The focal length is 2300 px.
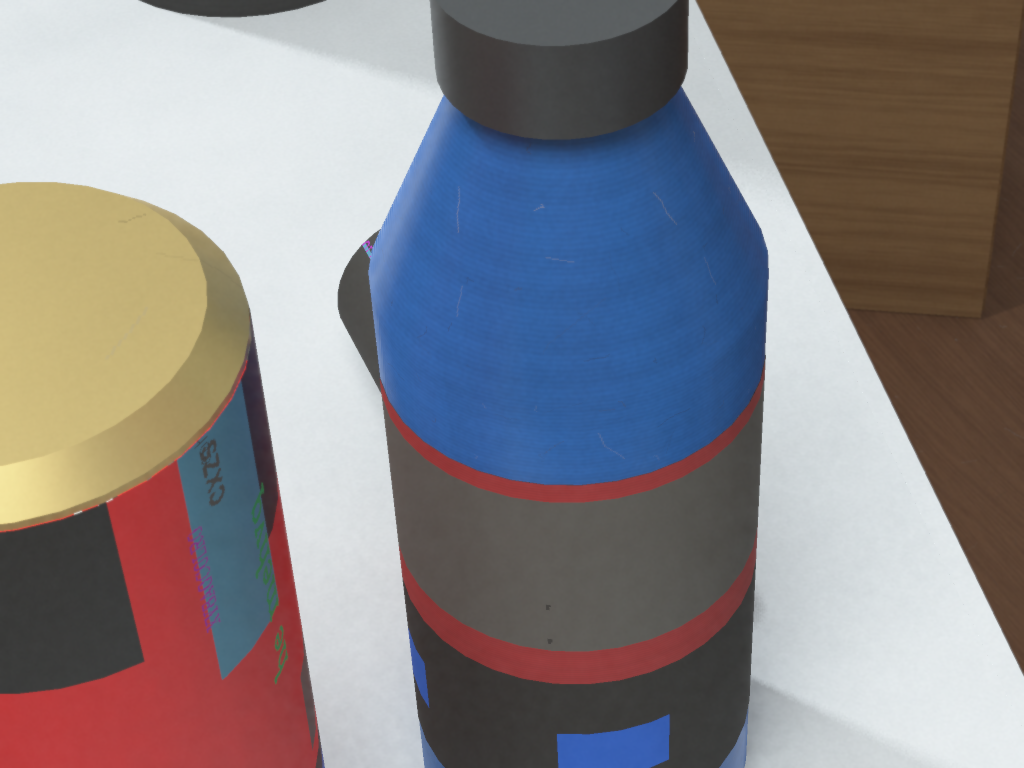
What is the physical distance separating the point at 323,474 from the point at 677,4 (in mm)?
171

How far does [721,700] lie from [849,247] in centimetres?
189.6

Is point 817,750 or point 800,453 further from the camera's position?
point 800,453

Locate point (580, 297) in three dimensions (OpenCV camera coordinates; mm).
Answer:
(8, -10, 271)

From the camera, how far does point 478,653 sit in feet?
1.03

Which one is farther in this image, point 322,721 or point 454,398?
point 322,721

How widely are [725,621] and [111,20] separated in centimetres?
25.5

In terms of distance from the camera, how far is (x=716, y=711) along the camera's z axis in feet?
1.09

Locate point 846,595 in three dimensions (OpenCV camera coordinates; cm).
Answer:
(5.6, 3.5, 38.5)

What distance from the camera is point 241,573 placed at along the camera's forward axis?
0.25 metres

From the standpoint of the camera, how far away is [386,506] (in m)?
0.40

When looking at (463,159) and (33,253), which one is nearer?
(33,253)

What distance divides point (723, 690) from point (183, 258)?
0.12 metres

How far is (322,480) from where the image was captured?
0.41 m

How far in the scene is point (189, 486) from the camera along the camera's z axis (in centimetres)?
23.7

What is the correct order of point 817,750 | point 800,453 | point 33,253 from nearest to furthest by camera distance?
point 33,253 < point 817,750 < point 800,453

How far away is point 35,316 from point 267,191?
229 mm

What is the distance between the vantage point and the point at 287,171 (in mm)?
473

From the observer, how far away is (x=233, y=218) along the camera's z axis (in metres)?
0.46

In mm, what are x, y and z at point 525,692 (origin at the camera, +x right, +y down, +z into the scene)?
(2, 42, 316)

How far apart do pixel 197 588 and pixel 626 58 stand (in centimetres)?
7.5

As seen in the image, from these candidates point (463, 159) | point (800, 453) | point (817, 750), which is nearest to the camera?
point (463, 159)

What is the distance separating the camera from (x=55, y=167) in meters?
0.48
